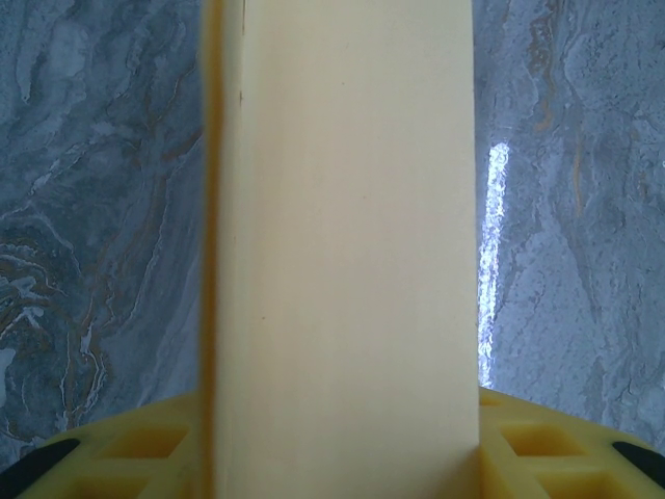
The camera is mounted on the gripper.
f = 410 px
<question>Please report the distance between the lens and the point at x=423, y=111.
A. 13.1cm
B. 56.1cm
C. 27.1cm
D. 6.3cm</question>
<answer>D.</answer>
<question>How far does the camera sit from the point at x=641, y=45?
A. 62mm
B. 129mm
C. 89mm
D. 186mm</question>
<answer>D.</answer>
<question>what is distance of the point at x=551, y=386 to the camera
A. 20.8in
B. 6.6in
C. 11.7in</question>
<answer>B.</answer>
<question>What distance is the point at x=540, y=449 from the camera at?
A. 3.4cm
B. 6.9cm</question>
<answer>B.</answer>
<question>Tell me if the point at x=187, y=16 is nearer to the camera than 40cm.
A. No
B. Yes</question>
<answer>B.</answer>
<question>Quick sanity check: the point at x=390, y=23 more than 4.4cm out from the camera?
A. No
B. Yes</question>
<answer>B.</answer>
